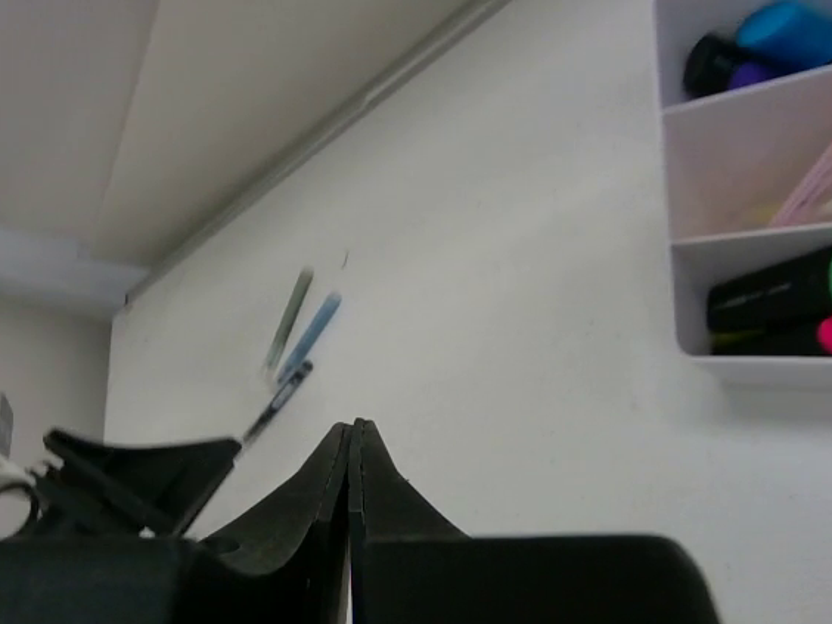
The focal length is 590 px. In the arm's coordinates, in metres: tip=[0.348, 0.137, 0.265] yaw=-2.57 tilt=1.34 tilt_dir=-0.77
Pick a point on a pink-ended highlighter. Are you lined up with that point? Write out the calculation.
Pink-ended highlighter: at (820, 338)
Going straight down, the gripper lands at: (677, 510)
Error right in the image: about 0.087 m
Error up in the image: about 0.051 m
Image right, in the arm's axes = (cos(yaw), sin(yaw)) = (cos(-2.57), sin(-2.57)) = (-0.841, -0.541)
Image up, in the arm's axes = (-sin(yaw), cos(yaw)) = (0.541, -0.841)
Move = error right * image right + error up * image up = 0.087 * (-0.841, -0.541) + 0.051 * (0.541, -0.841) = (-0.046, -0.090) m
Goal = tip + move = (0.348, 0.137) + (-0.046, -0.090) = (0.302, 0.047) m
Distance to move = sqrt((-0.046)^2 + (-0.090)^2) = 0.101 m
Lined up (within 0.02 m)? 0.101 >= 0.02, so no
